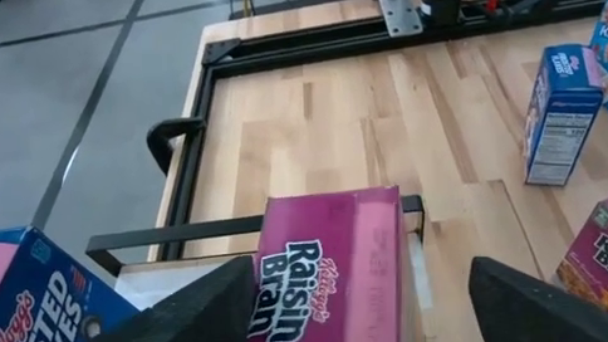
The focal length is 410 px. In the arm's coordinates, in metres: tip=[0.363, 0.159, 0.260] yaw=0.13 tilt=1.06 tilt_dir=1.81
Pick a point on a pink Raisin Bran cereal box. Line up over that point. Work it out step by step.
Pink Raisin Bran cereal box: pixel (323, 301)
Going straight down, the gripper lands at: (364, 273)
Error right in the picture ≈ -0.010 m
Error up in the picture ≈ -0.010 m
Picture right, in the arm's axes = (cos(yaw), sin(yaw)) = (cos(0.13), sin(0.13)) = (0.992, 0.130)
Picture up, in the arm's axes = (-sin(yaw), cos(yaw)) = (-0.130, 0.992)
Move = error right × picture right + error up × picture up = -0.010 × (0.992, 0.130) + (-0.010) × (-0.130, 0.992) = (-0.009, -0.011) m
New position = tip + move = (0.363, 0.159) + (-0.009, -0.011) = (0.354, 0.148) m
Distance to move = √((-0.009)² + (-0.011)²) = 0.014 m
Already lined up (within 0.02 m)? 0.014 < 0.02, so yes
